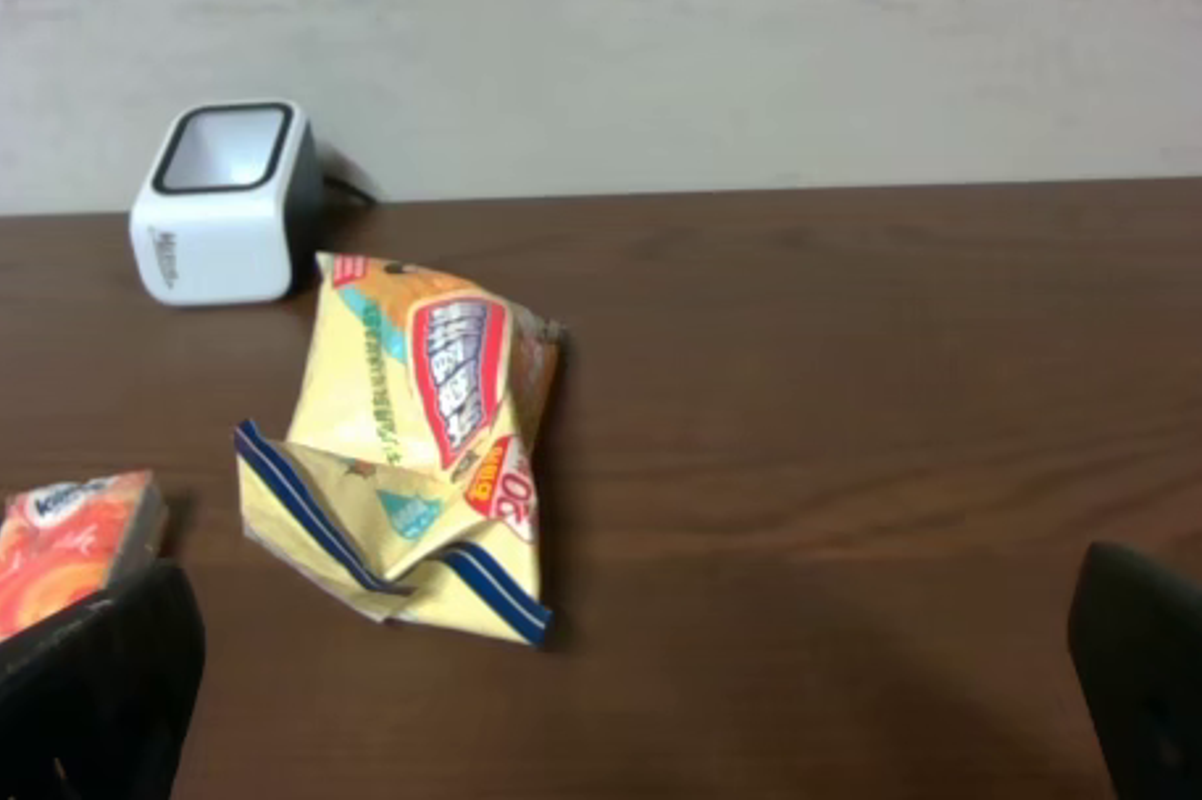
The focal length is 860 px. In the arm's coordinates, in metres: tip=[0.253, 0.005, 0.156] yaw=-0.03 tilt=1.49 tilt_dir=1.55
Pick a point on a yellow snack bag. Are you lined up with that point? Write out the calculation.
Yellow snack bag: pixel (385, 498)
Where the gripper would land, going straight down: below the picture
Error right in the picture ≈ -0.086 m
Error up in the picture ≈ 0.153 m
Picture right, in the arm's axes = (cos(yaw), sin(yaw)) = (cos(-0.03), sin(-0.03)) = (1.000, -0.030)
Picture up, in the arm's axes = (-sin(yaw), cos(yaw)) = (0.030, 1.000)
Move = error right × picture right + error up × picture up = -0.086 × (1.000, -0.030) + 0.153 × (0.030, 1.000) = (-0.081, 0.156) m
Target = tip + move = (0.253, 0.005) + (-0.081, 0.156) = (0.172, 0.161) m
Distance to move = √((-0.081)² + 0.156²) = 0.176 m
Lined up (within 0.02 m)? 0.176 ≥ 0.02, so no
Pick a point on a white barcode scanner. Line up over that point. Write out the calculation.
White barcode scanner: pixel (227, 203)
Where the gripper would land, going straight down: below the picture
Error right in the picture ≈ -0.226 m
Error up in the picture ≈ 0.377 m
Picture right, in the arm's axes = (cos(yaw), sin(yaw)) = (cos(-0.03), sin(-0.03)) = (1.000, -0.030)
Picture up, in the arm's axes = (-sin(yaw), cos(yaw)) = (0.030, 1.000)
Move = error right × picture right + error up × picture up = -0.226 × (1.000, -0.030) + 0.377 × (0.030, 1.000) = (-0.215, 0.384) m
Target = tip + move = (0.253, 0.005) + (-0.215, 0.384) = (0.038, 0.389) m
Distance to move = √((-0.215)² + 0.384²) = 0.440 m
Already lined up (within 0.02 m)? 0.440 ≥ 0.02, so no
